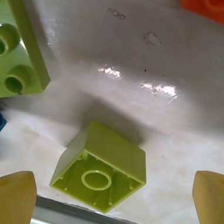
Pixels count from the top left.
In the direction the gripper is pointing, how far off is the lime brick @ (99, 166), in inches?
0.3 inches
